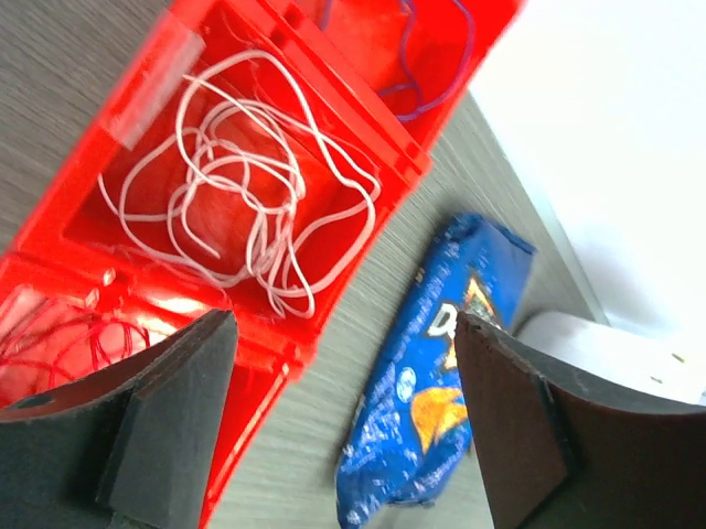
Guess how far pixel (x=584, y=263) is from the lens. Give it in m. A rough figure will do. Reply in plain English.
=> It's roughly 0.61 m from the lens.
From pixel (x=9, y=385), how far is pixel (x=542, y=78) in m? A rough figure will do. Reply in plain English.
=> I'd say 0.41 m.
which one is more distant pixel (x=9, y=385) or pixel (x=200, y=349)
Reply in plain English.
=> Pixel (x=9, y=385) is further away.
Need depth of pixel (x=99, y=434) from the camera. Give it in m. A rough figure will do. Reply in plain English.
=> It's roughly 0.07 m from the lens.
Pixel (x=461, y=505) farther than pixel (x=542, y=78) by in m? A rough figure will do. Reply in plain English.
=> 0.25 m, approximately.
